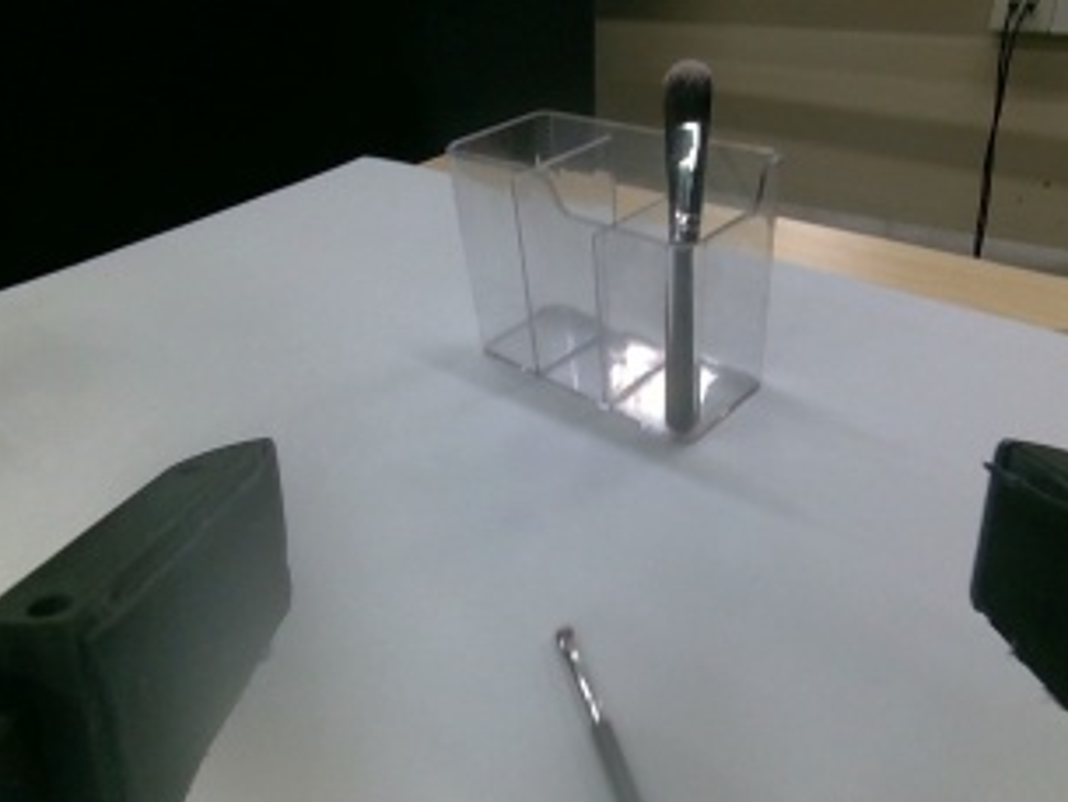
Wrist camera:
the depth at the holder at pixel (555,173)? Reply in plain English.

The holder at pixel (555,173) sits 30.6 centimeters from the camera.

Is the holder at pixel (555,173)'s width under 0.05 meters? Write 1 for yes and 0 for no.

0

